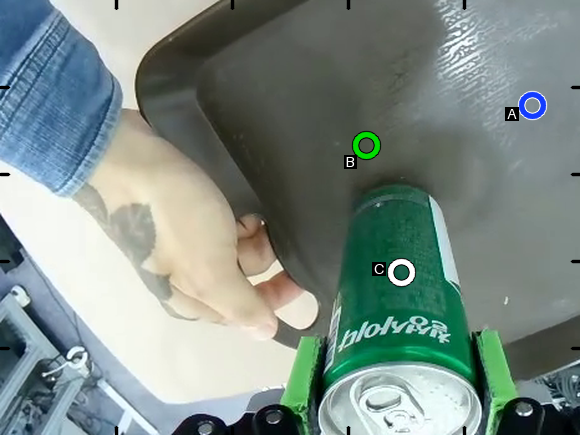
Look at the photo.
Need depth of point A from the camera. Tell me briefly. Close to 20.1 cm.
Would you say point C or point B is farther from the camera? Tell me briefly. I think point B.
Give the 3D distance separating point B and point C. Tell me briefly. It's about 9.8 cm.
